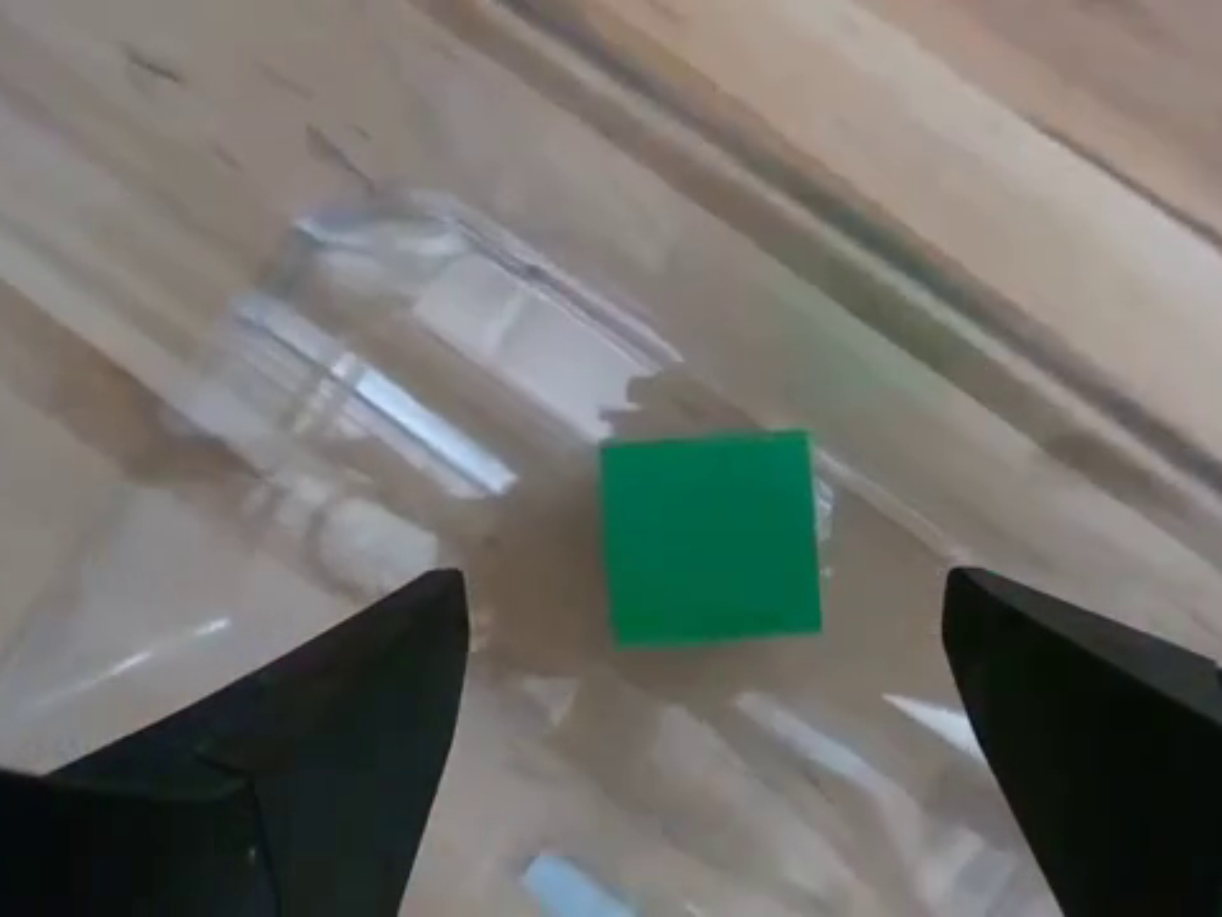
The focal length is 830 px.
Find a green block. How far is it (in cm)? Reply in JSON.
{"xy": [709, 497], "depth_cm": 13.0}
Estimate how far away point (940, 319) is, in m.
0.145
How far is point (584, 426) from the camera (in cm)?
14.9
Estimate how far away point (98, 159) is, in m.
0.153
